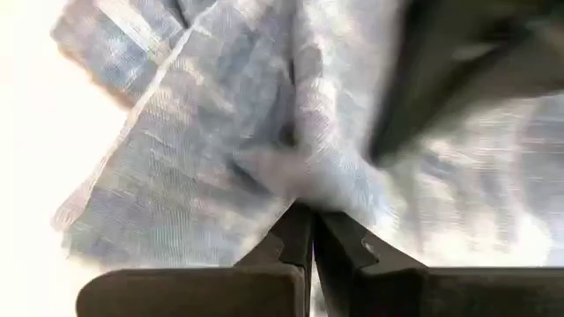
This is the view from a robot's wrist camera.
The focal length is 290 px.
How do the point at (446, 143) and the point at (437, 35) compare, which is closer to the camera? point at (437, 35)
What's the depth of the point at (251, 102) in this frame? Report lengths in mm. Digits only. 119
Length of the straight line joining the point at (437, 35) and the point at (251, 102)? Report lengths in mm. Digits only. 79
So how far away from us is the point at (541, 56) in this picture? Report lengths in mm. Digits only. 102
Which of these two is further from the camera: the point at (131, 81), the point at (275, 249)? point at (131, 81)
